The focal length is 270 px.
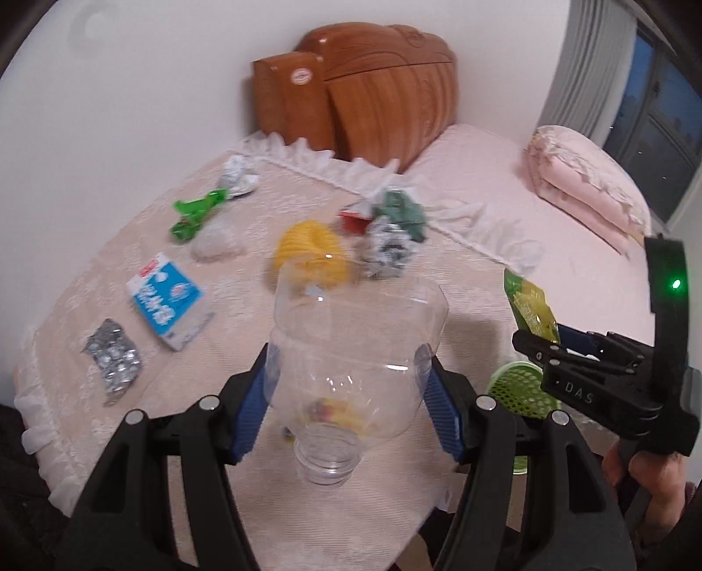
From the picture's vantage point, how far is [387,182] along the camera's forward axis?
0.406m

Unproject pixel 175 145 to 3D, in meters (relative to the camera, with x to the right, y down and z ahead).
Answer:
(-0.317, -0.263, 0.380)

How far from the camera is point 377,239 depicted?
27.3 cm

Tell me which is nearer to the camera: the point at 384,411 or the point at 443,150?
the point at 384,411

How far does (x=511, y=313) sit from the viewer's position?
0.277 m

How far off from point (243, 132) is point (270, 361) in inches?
22.88

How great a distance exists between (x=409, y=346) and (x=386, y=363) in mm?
12

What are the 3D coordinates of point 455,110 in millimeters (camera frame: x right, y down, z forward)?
(669, -1078, 1301)

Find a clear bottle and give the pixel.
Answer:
(351,352)

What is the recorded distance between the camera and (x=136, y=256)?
1.049 feet

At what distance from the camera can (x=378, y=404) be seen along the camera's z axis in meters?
0.090

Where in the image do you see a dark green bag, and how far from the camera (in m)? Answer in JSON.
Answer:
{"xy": [402, 211], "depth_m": 0.326}

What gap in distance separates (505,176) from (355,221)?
1157 mm

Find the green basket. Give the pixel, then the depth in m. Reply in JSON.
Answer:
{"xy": [518, 387], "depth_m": 0.582}

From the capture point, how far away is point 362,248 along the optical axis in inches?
13.02

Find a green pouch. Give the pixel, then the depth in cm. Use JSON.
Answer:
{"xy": [531, 308], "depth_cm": 19.0}

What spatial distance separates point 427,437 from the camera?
0.672ft

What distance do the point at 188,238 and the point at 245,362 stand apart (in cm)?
21.7

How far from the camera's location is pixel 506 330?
0.265 m

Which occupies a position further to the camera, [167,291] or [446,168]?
[446,168]

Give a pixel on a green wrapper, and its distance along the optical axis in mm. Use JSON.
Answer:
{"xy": [198, 213], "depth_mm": 326}

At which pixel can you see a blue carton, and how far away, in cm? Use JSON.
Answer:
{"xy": [165, 299], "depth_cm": 23.5}

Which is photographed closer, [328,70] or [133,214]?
[133,214]
